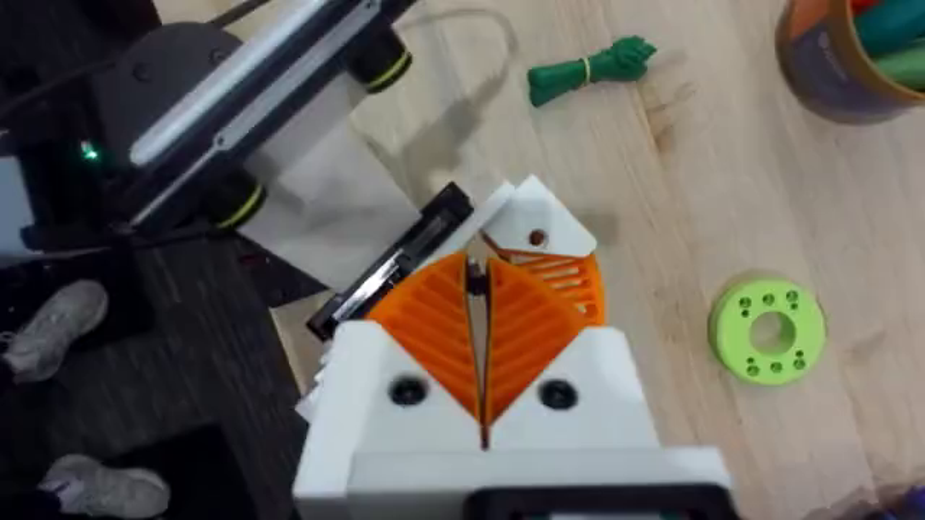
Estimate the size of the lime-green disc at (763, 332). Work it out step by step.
Physical size ≈ 9.2 cm
Endpoints: (710, 332), (825, 332)
Size in pixels = 825 - 710 = 115 px
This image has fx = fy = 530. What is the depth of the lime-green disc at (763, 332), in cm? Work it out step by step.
Depth = focal length × physical size / size in pixels = 530 × 9.2 / 115 = 42.4 cm
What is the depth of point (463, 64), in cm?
43.9
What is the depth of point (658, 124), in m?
0.439
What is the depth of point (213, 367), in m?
1.294
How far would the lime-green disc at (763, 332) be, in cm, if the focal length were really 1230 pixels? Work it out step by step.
Depth = focal length × physical size / size in pixels = 1230 × 9.2 / 115 = 98.4 cm
